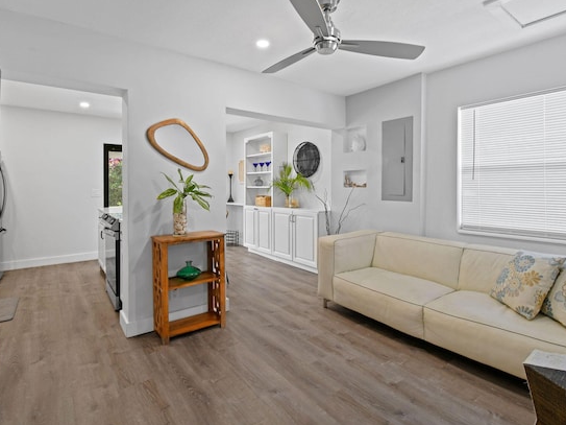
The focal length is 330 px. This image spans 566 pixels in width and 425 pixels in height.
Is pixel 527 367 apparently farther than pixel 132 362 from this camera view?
No

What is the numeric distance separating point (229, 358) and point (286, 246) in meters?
3.01

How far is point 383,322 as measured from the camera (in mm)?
2903

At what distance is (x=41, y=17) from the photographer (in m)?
2.40

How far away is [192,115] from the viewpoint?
124 inches

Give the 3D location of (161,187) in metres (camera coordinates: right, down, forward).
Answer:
(-1.13, -0.23, 2.99)

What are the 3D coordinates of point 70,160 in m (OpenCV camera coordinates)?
(-3.64, -0.89, 5.49)

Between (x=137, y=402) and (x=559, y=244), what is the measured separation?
3.51 meters

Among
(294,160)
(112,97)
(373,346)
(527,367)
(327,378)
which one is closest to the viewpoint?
(527,367)

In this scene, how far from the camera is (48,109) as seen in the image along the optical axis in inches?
203

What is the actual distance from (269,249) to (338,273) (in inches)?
101

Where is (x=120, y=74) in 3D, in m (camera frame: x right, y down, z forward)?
(-1.39, -1.17, 2.75)

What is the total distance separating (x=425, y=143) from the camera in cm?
377

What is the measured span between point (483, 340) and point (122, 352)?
268cm

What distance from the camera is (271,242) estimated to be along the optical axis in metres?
5.77

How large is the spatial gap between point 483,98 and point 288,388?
3238 millimetres

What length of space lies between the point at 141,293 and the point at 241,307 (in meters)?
1.08

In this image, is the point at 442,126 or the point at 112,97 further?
the point at 112,97

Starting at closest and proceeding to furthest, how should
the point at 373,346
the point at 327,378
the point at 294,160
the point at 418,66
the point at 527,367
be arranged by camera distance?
1. the point at 527,367
2. the point at 327,378
3. the point at 373,346
4. the point at 418,66
5. the point at 294,160

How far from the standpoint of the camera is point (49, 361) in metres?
2.43

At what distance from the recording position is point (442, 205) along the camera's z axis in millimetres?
3666

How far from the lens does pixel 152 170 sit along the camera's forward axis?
9.62ft
